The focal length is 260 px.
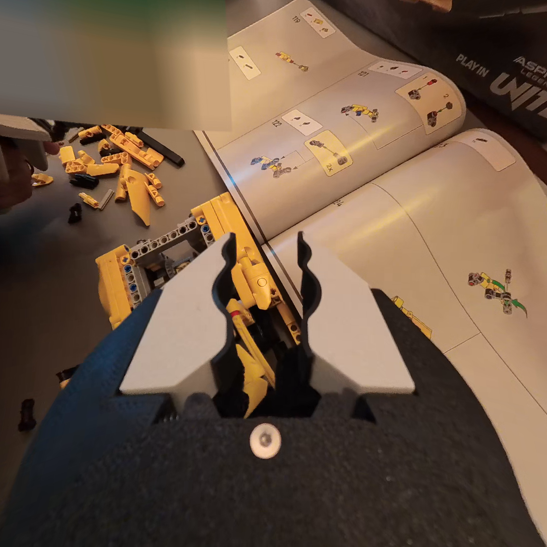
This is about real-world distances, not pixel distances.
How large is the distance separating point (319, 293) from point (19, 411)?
28.0 cm

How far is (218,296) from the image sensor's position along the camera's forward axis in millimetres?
92

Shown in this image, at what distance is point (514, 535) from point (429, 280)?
16.1 centimetres

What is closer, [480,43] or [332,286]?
[332,286]

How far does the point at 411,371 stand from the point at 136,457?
6.4 centimetres

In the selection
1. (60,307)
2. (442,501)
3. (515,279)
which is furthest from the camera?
(60,307)

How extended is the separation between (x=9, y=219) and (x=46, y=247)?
0.068m

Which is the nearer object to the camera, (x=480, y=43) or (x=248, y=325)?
(x=248, y=325)

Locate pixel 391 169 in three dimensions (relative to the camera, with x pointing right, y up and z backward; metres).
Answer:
(0.097, 0.085, -0.208)

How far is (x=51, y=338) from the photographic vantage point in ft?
0.759

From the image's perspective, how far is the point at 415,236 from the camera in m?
0.182

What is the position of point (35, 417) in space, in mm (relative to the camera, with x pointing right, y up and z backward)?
(-193, -117, -214)

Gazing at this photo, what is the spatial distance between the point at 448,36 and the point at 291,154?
171mm

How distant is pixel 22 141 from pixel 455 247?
0.329m

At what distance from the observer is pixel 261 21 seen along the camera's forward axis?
11.76 inches

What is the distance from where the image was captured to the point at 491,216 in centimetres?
18.2

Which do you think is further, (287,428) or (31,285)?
(31,285)

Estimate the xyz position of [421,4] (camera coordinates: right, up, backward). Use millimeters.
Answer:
(128, 232, -214)

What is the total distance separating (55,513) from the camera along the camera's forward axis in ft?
0.140

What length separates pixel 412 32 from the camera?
23.3 cm

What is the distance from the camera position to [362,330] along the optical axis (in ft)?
0.258

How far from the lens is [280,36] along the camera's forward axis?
11.27 inches

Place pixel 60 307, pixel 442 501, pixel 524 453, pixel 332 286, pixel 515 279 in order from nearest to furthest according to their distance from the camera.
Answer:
pixel 442 501 → pixel 332 286 → pixel 524 453 → pixel 515 279 → pixel 60 307
